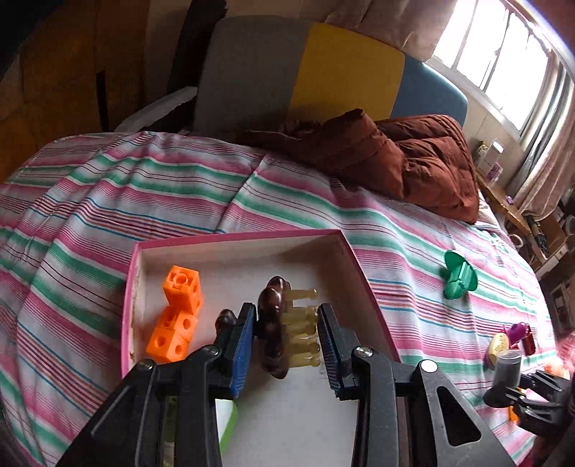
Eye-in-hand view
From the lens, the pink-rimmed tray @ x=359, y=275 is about 181 millimetres away.
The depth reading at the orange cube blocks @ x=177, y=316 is 131 millimetres.
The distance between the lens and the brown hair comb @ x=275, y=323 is 105 millimetres.
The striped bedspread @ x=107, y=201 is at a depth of 210 millimetres.
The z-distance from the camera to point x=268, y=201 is 255 millimetres.
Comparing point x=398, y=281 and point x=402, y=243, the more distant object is point x=402, y=243.
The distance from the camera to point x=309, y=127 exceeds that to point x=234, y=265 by 384 millimetres.
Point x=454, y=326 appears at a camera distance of 206 millimetres.
